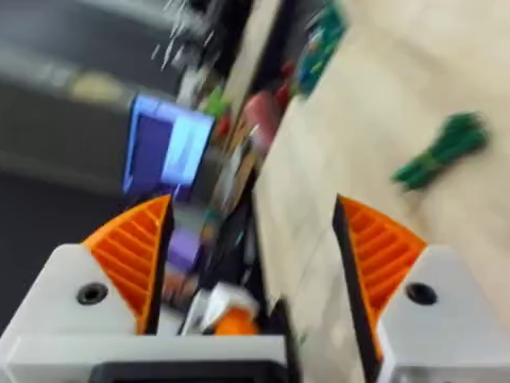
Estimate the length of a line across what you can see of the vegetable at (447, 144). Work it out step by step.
Actual size ≈ 9.9 cm
Edges: (394, 180), (482, 122)
Apparent size = √((482 - 394)² + (180 - 122)²) = 105 px
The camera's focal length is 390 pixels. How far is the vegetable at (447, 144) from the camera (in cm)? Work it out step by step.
Depth = focal length × actual size / apparent size = 390 × 9.9 / 105 = 36.8 cm
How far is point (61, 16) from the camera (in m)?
2.705
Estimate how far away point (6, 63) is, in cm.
218.7
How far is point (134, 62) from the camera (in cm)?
275.2
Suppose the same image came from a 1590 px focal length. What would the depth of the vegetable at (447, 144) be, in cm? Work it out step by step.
Depth = focal length × actual size / apparent size = 1590 × 9.9 / 105 = 149.9 cm
